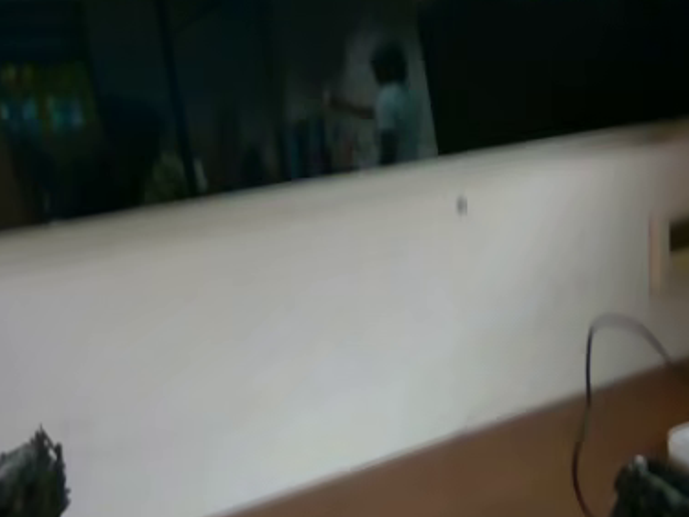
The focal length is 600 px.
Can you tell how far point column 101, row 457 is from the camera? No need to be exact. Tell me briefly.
It's about 68 cm away.
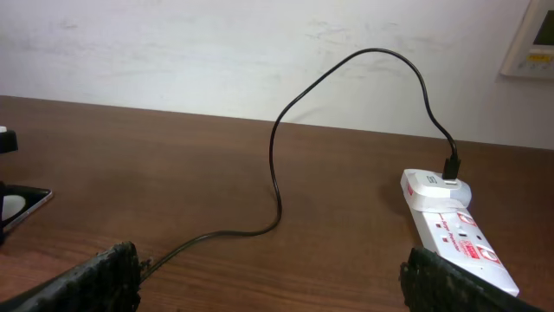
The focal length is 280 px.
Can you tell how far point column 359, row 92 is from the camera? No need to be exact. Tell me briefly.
It's about 58 cm away.
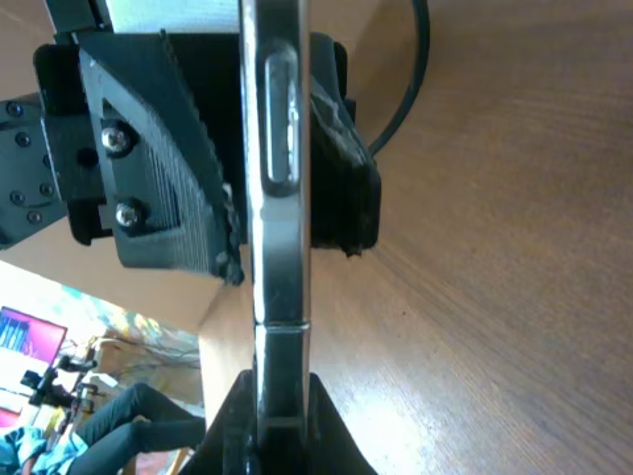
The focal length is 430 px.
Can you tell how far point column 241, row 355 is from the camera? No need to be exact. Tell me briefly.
It's about 64 cm away.
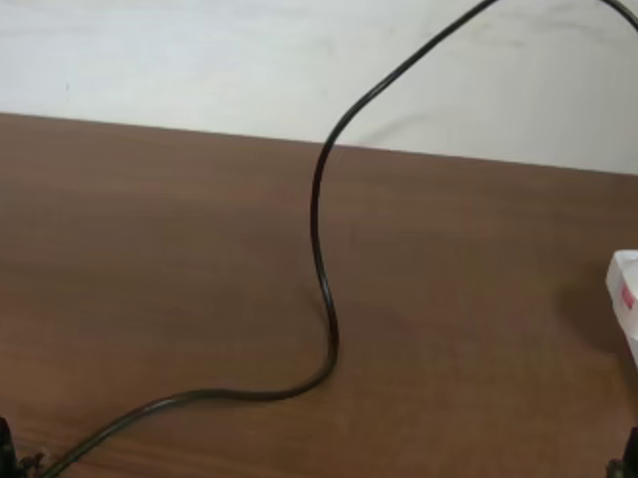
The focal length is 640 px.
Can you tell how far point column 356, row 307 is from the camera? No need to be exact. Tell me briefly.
It's about 41 cm away.
